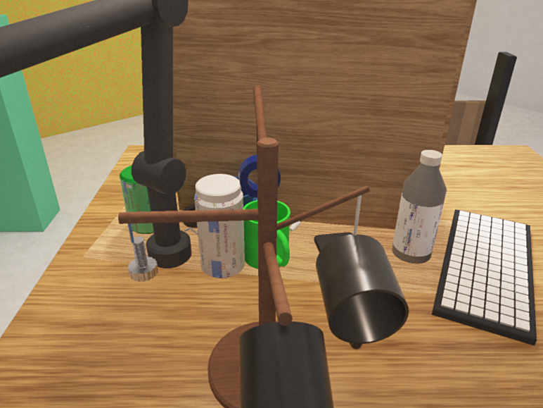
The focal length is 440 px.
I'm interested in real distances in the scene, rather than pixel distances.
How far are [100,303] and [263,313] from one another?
0.947 feet

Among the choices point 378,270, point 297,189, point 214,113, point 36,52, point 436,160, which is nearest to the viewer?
point 378,270

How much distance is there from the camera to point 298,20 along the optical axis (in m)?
0.663

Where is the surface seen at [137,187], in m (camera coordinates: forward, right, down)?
(0.747, -0.226, -0.028)

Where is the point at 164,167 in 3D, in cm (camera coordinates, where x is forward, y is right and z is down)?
(62.9, -15.1, -5.2)

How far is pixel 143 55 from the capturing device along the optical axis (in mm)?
585

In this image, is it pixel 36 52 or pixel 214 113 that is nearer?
pixel 36 52

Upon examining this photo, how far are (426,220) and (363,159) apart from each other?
149 mm

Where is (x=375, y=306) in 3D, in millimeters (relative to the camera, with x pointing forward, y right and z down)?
(461, 108, 107)

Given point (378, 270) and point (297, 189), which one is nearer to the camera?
point (378, 270)

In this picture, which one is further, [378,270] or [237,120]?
[237,120]

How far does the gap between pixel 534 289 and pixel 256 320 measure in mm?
428

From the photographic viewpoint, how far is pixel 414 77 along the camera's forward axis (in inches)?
26.79

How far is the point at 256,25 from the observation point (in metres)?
0.676

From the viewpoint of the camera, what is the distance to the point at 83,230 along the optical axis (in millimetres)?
808

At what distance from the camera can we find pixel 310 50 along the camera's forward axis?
0.682 m

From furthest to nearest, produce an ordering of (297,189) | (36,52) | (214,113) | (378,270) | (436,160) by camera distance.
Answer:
(297,189)
(214,113)
(436,160)
(36,52)
(378,270)

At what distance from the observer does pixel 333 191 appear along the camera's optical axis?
798mm

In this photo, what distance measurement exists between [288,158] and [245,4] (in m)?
0.256

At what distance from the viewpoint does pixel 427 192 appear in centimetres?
66.8

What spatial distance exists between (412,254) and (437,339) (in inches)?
6.46

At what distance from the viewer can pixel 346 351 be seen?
57.3 cm

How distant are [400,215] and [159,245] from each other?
390mm
